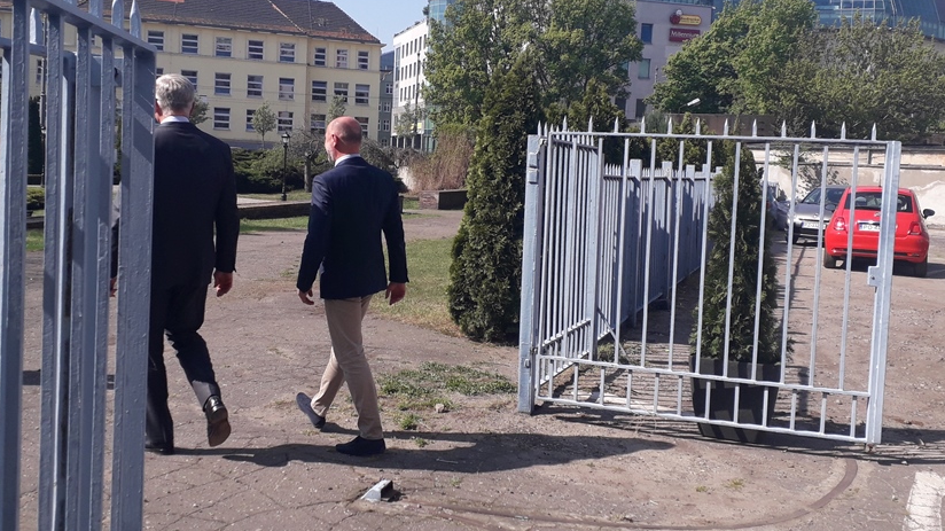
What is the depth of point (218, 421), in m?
4.368
